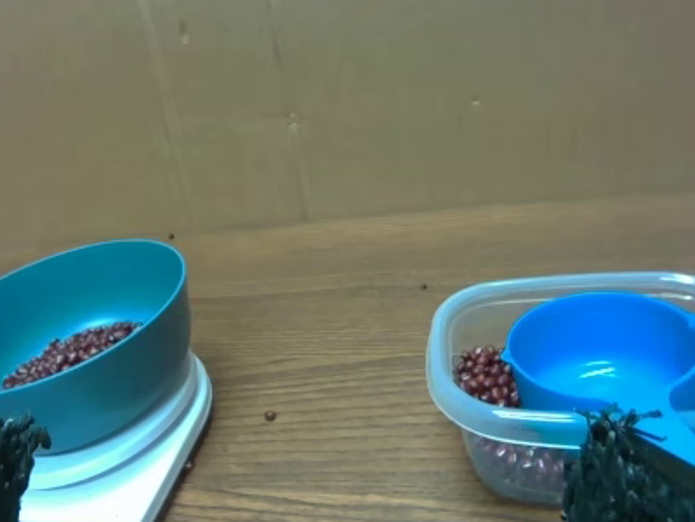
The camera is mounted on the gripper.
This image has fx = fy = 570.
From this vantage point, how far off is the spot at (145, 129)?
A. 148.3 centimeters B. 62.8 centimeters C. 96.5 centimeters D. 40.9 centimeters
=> B
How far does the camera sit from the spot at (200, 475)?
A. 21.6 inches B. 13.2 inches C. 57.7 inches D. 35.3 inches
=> B
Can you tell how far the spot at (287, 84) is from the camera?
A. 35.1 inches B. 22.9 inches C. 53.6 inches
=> B
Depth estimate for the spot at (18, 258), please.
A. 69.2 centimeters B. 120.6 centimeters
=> A
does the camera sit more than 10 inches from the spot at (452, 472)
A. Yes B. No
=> A
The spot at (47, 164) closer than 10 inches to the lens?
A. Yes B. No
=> B
